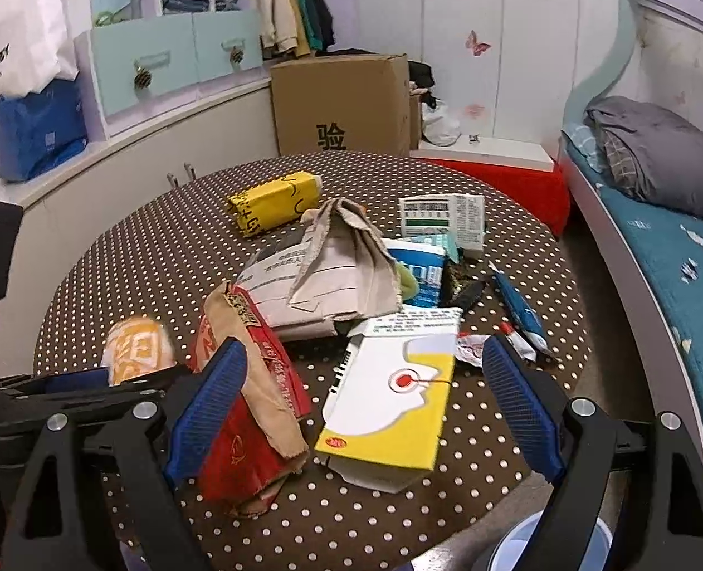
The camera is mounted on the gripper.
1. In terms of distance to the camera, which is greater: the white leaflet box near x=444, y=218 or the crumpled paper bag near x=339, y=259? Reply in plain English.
In this photo, of the white leaflet box near x=444, y=218 and the crumpled paper bag near x=339, y=259, the more distant one is the white leaflet box.
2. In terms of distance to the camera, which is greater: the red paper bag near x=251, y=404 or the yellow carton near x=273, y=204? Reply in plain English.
In this photo, of the red paper bag near x=251, y=404 and the yellow carton near x=273, y=204, the more distant one is the yellow carton.
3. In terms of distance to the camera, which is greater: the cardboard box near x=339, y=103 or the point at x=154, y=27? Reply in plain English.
In this photo, of the cardboard box near x=339, y=103 and the point at x=154, y=27, the more distant one is the cardboard box near x=339, y=103.
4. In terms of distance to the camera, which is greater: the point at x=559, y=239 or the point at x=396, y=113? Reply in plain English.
In this photo, of the point at x=559, y=239 and the point at x=396, y=113, the more distant one is the point at x=559, y=239.
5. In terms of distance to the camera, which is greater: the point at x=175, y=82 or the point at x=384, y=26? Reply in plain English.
In this photo, of the point at x=175, y=82 and the point at x=384, y=26, the more distant one is the point at x=384, y=26.
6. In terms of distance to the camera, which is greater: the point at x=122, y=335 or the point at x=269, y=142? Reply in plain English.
In this photo, of the point at x=122, y=335 and the point at x=269, y=142, the more distant one is the point at x=269, y=142.
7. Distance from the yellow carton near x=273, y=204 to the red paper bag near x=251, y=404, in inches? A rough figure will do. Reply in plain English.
The actual distance between the red paper bag near x=251, y=404 and the yellow carton near x=273, y=204 is close to 10 inches.
